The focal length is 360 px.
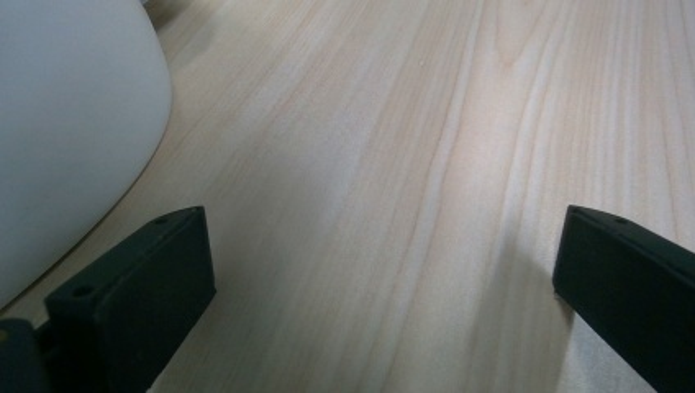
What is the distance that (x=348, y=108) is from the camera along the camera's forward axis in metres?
0.12

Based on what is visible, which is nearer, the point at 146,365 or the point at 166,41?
the point at 146,365

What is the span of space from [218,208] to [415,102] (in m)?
0.08

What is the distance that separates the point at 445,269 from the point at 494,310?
1.6 centimetres

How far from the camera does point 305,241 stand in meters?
0.10

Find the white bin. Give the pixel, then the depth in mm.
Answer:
(66,123), 81 mm

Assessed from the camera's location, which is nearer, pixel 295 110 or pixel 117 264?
pixel 117 264

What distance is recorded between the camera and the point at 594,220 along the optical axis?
7.2 centimetres

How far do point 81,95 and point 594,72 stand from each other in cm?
16.6

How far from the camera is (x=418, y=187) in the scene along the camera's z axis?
111mm

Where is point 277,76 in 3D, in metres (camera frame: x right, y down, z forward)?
(-0.026, -0.045, 0.132)

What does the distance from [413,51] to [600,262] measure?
10.1 centimetres

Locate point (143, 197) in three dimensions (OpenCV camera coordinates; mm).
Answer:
(-62, 0, 108)

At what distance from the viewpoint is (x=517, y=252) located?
10.1 cm

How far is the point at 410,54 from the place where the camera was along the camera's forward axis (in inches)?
5.41

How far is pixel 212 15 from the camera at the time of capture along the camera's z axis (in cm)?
14.6

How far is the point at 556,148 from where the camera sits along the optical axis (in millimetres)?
118

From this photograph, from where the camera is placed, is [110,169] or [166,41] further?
[166,41]
